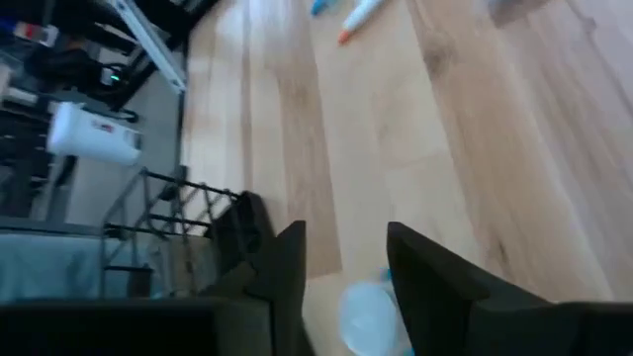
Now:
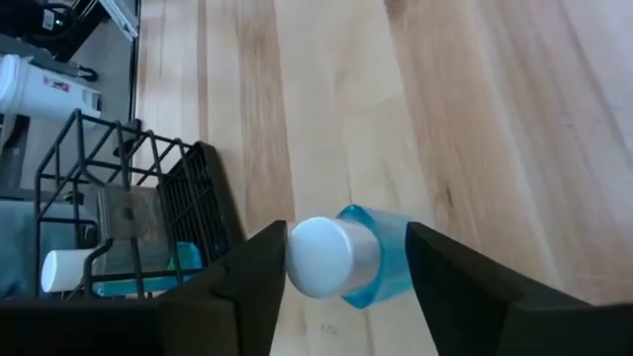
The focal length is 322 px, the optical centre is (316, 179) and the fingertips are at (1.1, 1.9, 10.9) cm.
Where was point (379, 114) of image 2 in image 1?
[424, 168]
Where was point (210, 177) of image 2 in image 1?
[256, 225]
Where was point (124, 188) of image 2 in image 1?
[183, 243]
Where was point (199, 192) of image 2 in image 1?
[246, 239]
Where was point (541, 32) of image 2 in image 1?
[591, 95]
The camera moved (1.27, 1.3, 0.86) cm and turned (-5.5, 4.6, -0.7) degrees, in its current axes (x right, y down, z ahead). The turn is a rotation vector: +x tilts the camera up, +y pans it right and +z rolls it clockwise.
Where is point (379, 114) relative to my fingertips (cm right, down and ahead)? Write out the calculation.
In image 1: (424, 168)
Lens distortion: small
Corrected for the turn = (424, 168) rotated by (5.5, -4.6, 0.7) degrees = (397, 139)
Shift in y = 139 - 114 = 25 px
Pixels from centre = 139 - 179 = -40 px
Depth = (focal length * move down - pixels from centre * move ahead) / shift = (322 * 1.3 - (-40) * 0.86) / 25 = (418.6 - (-34.4)) / 25 = 453 / 25 = 18.1 cm
Right of the camera = (x - centre x) * depth / focal length = (379 - 316) * 18.1 / 322 = 3.5 cm
Down from the camera = (y - centre y) * depth / focal length = (114 - 179) * 18.1 / 322 = -3.7 cm
From the fingertips = (right, down, depth) - fingertips = (3.5, -3.7, 18.1) - (1.1, 1.9, 10.9) = (2.4, -5.6, 7.2) cm
Between the fingers? no
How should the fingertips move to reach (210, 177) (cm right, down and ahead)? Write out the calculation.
In image 1: (256, 225)
Lens distortion: small
Corrected for the turn = (256, 225) rotated by (5.5, -4.6, 0.7) degrees = (229, 193)
Shift in x = 229 - 210 = 19 px
Pixels from centre = 229 - 316 = -87 px
Depth = (focal length * move right - pixels from centre * move ahead) / shift = (322 * 1.27 - (-87) * 0.86) / 19 = (408.94 - (-74.82)) / 19 = 483.76 / 19 = 25.5 cm
Right of the camera = (x - centre x) * depth / focal length = (210 - 316) * 25.5 / 322 = -8.4 cm
Down from the camera = (y - centre y) * depth / focal length = (177 - 179) * 25.5 / 322 = -0.2 cm
From the fingertips = (right, down, depth) - fingertips = (-8.4, -0.2, 25.5) - (1.1, 1.9, 10.9) = (-9.5, -2.1, 14.6) cm
Between the fingers? no
